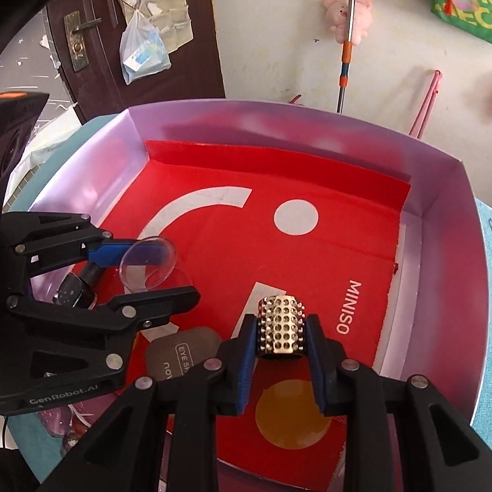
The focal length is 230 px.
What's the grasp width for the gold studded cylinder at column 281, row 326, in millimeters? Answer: Somewhere near 23 mm.
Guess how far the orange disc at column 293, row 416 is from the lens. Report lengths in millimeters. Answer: Its depth is about 92 mm.
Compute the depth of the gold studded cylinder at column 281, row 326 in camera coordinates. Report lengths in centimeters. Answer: Roughly 10.7 cm from the viewpoint.
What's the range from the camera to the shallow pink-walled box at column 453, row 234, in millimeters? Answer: It's about 108 mm away.
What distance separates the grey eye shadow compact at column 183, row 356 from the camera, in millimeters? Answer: Somewhere near 107 mm.
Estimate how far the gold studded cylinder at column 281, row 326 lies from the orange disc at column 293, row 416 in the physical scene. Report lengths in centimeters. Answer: About 4.6 cm, straight-line.
